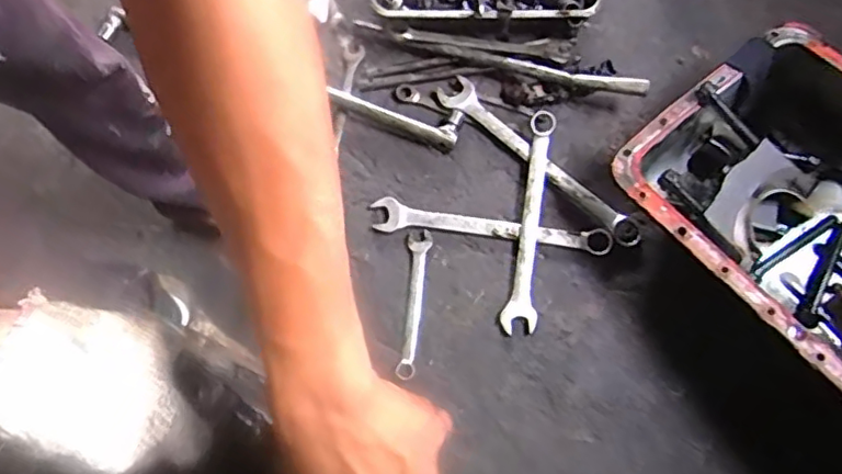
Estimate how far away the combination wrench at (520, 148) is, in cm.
103.4
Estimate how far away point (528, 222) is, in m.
0.992
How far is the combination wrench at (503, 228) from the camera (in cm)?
102.8
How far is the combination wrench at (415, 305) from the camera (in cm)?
101.5
